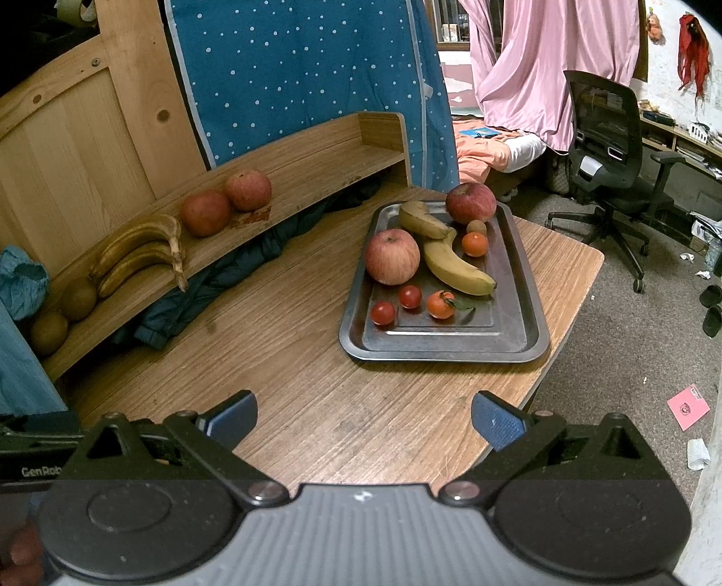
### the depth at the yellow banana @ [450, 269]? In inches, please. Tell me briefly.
Somewhere near 13.8in.

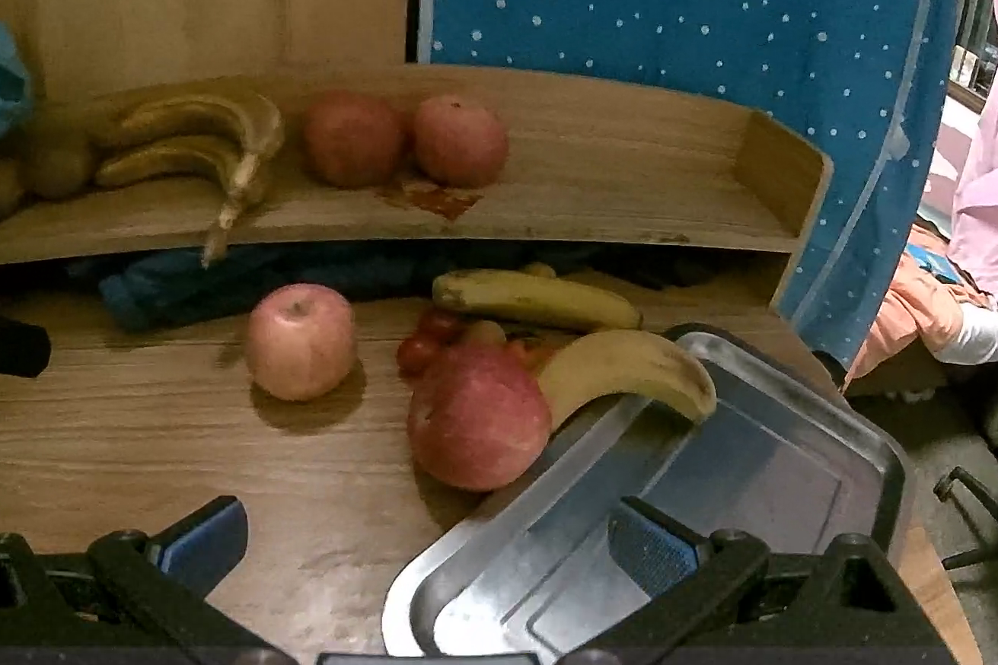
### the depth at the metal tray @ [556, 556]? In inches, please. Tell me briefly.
Somewhere near 9.7in.

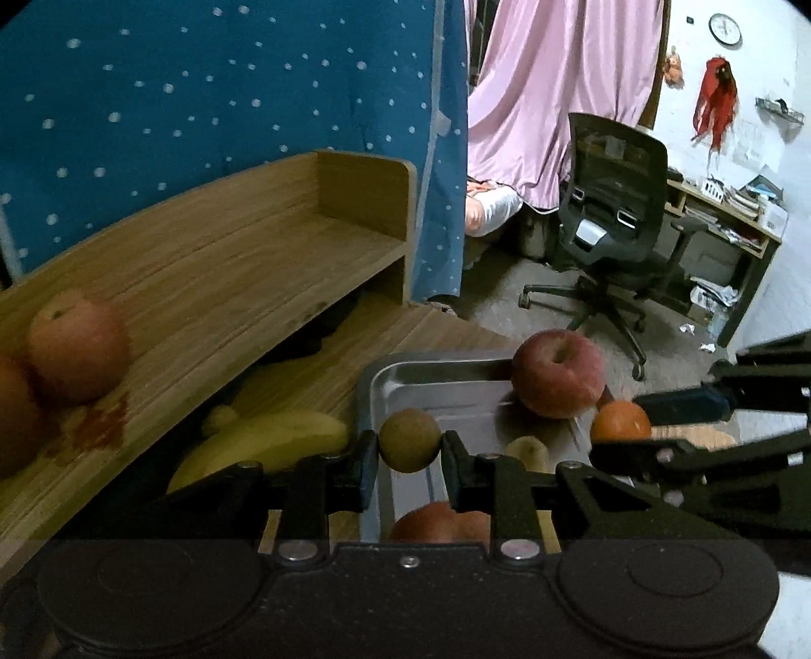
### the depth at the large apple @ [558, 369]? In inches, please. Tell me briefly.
Somewhere near 9.3in.

